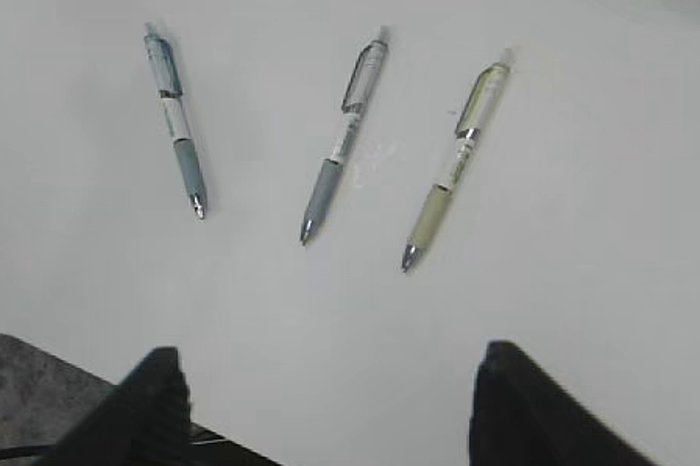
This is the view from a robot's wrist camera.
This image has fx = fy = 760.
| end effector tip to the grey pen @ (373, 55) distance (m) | 0.38 |
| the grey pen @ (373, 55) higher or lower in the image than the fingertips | higher |
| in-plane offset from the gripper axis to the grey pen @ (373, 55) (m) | right by 0.04 / down by 0.04 |
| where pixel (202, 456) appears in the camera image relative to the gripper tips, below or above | below |
